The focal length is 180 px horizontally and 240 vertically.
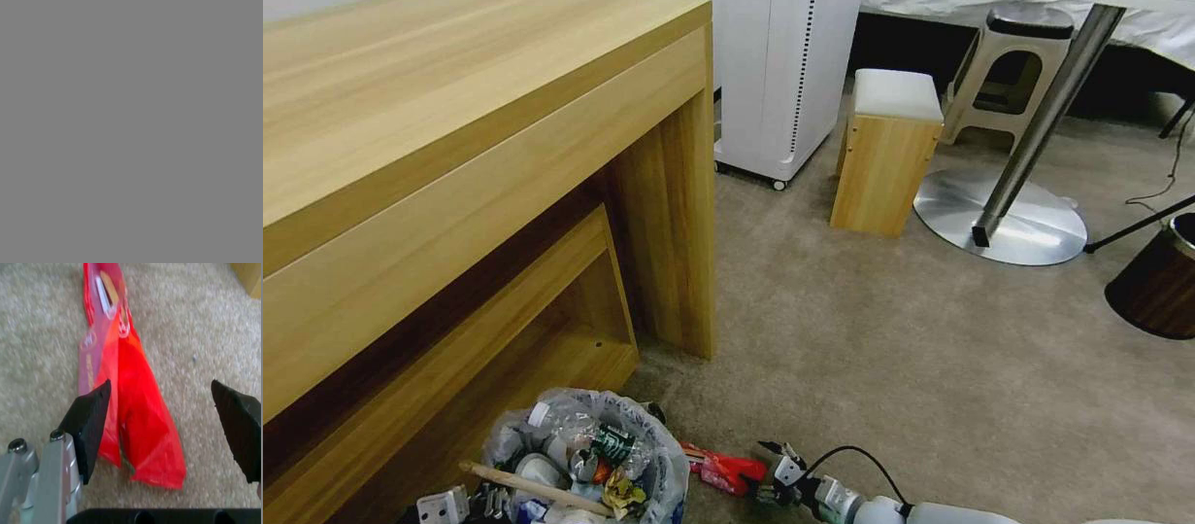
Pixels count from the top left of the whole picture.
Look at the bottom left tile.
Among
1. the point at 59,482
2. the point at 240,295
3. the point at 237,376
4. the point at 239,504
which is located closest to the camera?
the point at 59,482

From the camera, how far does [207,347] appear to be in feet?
0.676

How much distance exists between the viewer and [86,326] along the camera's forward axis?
197mm

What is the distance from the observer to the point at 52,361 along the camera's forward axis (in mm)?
171

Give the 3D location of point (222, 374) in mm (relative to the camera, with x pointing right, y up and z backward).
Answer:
(104, 16, -188)

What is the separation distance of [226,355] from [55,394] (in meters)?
0.190

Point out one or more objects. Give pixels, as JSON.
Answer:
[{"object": "wrapper", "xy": [142, 418]}]

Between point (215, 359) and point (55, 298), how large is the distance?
0.196 m

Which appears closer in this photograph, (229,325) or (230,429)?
(230,429)

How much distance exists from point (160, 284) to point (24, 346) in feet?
0.623

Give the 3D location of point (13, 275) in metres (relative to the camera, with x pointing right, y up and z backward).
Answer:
(-0.139, 0.106, -0.223)

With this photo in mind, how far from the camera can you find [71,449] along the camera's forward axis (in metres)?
0.078

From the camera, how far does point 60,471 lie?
6.7cm

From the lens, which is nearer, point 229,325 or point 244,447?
point 244,447

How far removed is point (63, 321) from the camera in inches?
7.76

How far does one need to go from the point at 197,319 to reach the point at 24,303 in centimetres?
20.8

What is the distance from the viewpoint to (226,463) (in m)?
0.140

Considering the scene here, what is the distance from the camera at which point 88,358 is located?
16.3cm
